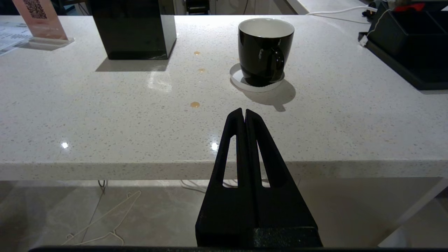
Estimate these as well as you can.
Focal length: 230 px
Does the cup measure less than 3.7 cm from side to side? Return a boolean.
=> false
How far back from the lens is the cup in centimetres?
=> 35.1
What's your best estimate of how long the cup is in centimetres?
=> 12.1
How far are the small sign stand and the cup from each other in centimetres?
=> 55.0
